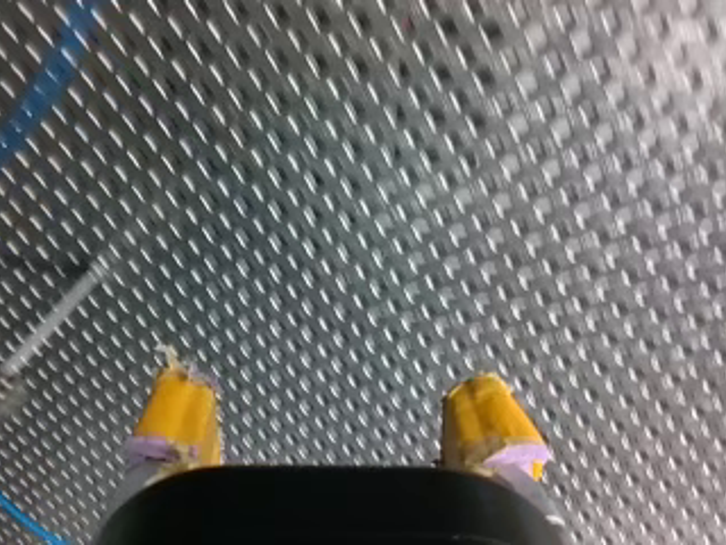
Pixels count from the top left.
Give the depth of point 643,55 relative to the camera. 0.316 meters or so.
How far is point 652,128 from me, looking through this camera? I'd estimate 0.331 meters.
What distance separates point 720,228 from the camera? About 0.352 meters from the camera.
